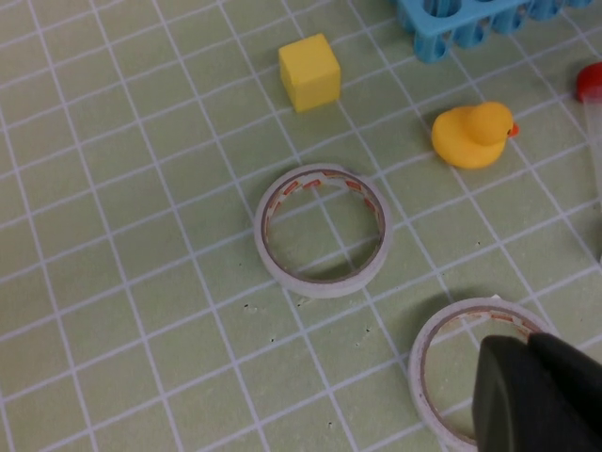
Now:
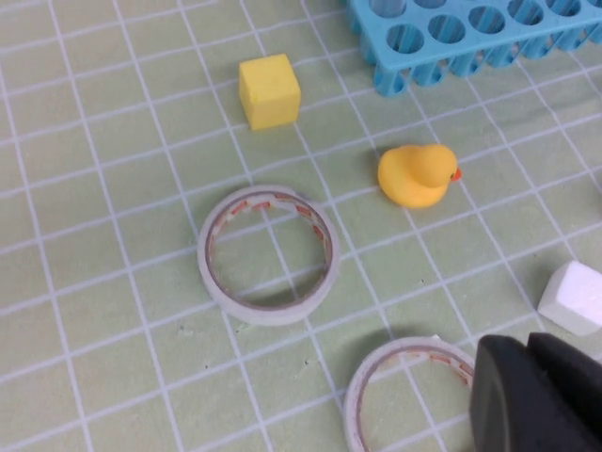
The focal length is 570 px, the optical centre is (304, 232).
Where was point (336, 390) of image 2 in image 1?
[399, 354]
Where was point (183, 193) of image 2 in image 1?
[237, 180]
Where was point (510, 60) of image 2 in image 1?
[554, 11]
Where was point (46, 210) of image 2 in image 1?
[113, 207]
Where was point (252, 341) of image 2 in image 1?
[314, 314]
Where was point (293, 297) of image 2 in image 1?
[350, 269]
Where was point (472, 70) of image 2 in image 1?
[515, 25]
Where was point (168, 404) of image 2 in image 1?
[240, 378]
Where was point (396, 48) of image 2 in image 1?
[434, 13]
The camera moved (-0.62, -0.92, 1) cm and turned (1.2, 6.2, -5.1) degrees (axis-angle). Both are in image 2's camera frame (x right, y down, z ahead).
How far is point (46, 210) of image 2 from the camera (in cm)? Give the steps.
In image 1: (113, 207)
Lens distortion: small
Corrected for the turn = (113, 207) rotated by (-1.2, -6.2, 5.1) degrees = (44, 198)
Disparity in y = 198 - 210 = -12 px
Pixels from centre = 198 - 232 = -34 px
Depth = (focal length · move down - pixels from centre · move ahead) / disparity = (570 · (-0.92) - (-34) · 1) / (-12) = (-524.4 - (-34)) / (-12) = -490.4 / (-12) = 40.9 cm
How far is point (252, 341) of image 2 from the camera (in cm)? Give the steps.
In image 1: (314, 314)
Lens distortion: small
Corrected for the turn = (314, 314) rotated by (-1.2, -6.2, 5.1) degrees = (244, 324)
Disparity in y = 324 - 341 = -17 px
Pixels from centre = 324 - 232 = 92 px
Depth = (focal length · move down - pixels from centre · move ahead) / disparity = (570 · (-0.92) - 92 · 1) / (-17) = (-524.4 - 92) / (-17) = -616.4 / (-17) = 36.3 cm
